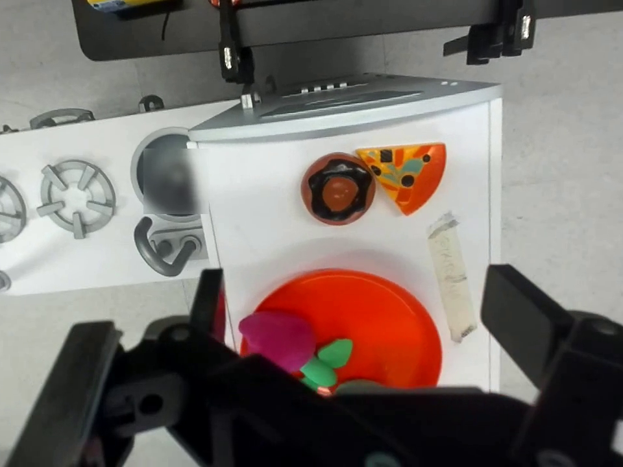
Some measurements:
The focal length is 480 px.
I'd like the distance from the camera to the toy pizza slice located at 410,172. I need it in cm. No need to be exact. Write numbers in words.
Thirty-nine centimetres

Depth reading at the toy doughnut located at 339,187? I need it in cm. No need to be exact. Write numbers in words.
Thirty-nine centimetres

What's the range from the camera to the spot at pixel 110,302? I need it in cm. No need to be exact. Write numbers in words.
One hundred thirty-five centimetres

Camera distance of the spot at pixel 434,161? I need it in cm. No need to be exact. Write numbers in words.
Thirty-nine centimetres

Can you tell me which is farther away, the orange plate located at 394,323 or the spot at pixel 39,98?
The spot at pixel 39,98

Tell me which of the spot at pixel 440,322 and the spot at pixel 594,82 sits nearer to the lens.
The spot at pixel 440,322

